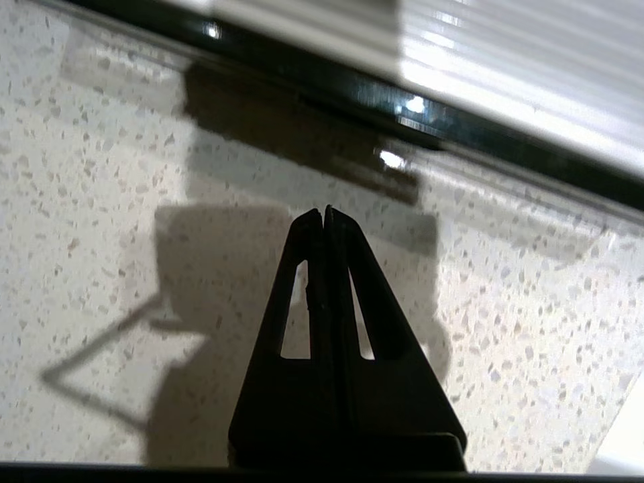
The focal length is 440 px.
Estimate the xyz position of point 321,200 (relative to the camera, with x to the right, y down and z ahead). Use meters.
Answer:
(-0.001, -0.017, 0.180)

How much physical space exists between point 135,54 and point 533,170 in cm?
15.0

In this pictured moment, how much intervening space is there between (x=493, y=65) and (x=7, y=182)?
0.614 feet

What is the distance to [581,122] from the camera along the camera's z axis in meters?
0.114

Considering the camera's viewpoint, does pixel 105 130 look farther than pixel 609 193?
Yes

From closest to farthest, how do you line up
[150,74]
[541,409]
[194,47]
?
[194,47]
[150,74]
[541,409]

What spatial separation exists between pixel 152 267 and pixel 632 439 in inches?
8.75

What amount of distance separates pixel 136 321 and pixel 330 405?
5.40 inches

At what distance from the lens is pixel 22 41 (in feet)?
0.544

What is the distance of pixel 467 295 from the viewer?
0.188 metres

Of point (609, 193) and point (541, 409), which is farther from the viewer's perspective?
point (541, 409)

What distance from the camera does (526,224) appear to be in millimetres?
185

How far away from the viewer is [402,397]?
0.257 feet

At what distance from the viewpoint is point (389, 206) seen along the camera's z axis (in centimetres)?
18.1

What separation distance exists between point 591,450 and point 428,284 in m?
0.105

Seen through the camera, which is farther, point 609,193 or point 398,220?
point 398,220

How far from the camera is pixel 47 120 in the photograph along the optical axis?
17.1 cm

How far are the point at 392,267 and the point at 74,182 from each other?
138 mm

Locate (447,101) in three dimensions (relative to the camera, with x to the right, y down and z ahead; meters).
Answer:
(0.031, -0.035, 0.112)

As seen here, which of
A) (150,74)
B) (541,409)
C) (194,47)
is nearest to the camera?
(194,47)

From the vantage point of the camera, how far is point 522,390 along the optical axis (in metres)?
0.195

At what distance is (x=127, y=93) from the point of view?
17.1 centimetres

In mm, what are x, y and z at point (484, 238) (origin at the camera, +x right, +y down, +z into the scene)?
(66, -1, 185)
